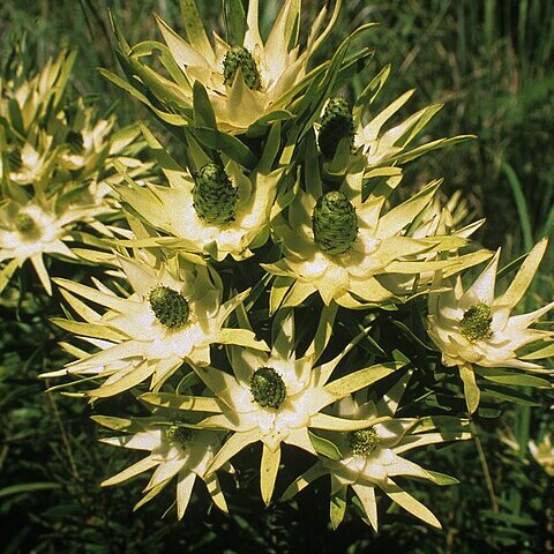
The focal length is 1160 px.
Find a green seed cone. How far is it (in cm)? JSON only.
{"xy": [334, 223], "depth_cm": 50.5}
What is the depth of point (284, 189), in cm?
50.3
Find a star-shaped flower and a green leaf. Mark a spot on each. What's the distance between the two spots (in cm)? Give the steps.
Star-shaped flower: at (276, 397), depth ≈ 51.5 cm
Green leaf: at (181, 402), depth ≈ 49.5 cm
Offset in the image plane ≈ 4.0 cm
Depth offset = 51.5 - 49.5 = 2.0 cm
Distance = √(offset in the image plane² + depth offset²) = √(4.0² + 2.0²) = 4.5 cm
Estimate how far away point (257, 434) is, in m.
0.512
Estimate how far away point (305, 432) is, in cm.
50.8
